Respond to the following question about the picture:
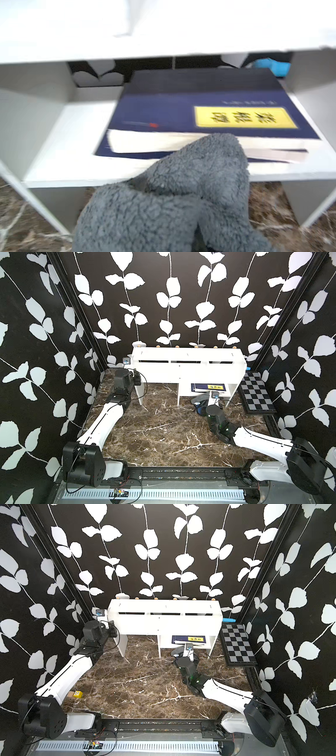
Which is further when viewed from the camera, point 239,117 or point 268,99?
point 268,99

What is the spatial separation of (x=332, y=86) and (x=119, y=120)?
216mm

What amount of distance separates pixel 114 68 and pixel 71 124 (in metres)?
0.319

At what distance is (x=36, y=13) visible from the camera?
0.458 ft

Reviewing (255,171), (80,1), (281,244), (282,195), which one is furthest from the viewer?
(282,195)

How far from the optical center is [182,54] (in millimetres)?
105

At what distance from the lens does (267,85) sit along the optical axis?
23.1 cm

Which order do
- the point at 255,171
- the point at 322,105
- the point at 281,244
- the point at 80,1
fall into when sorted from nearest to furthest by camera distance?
1. the point at 80,1
2. the point at 255,171
3. the point at 322,105
4. the point at 281,244

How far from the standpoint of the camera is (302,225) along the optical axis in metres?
0.264

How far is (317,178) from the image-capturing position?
0.610 ft

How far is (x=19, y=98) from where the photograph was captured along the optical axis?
19.4 centimetres

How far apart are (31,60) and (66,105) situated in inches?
6.86

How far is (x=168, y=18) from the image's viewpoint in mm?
118

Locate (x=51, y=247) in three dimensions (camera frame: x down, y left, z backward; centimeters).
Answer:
(14.8, 15.2, -27.4)

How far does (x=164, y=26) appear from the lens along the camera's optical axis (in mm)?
109

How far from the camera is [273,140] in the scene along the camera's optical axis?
0.560 feet

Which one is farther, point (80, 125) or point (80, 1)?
point (80, 125)

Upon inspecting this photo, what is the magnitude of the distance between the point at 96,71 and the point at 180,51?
19.19 inches

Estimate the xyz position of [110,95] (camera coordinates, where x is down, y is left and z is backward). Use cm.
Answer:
(-4.1, 8.1, -28.3)

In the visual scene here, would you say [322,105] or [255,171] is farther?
[322,105]

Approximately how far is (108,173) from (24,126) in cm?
9.3

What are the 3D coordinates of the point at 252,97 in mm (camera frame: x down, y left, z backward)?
(-30, -94, -214)

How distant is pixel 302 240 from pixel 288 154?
156mm
